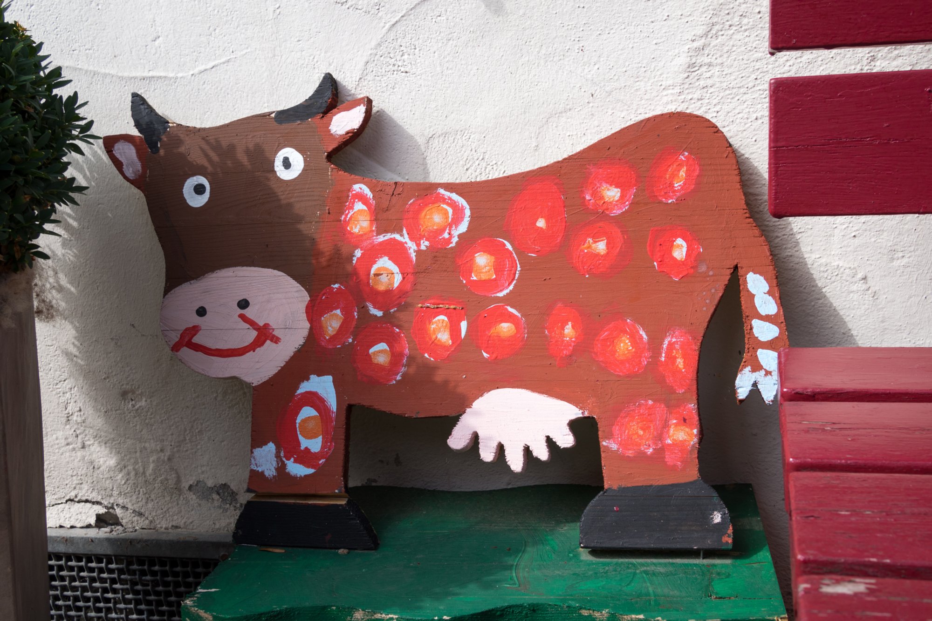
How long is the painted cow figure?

24.0 in

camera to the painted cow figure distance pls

42.3 in

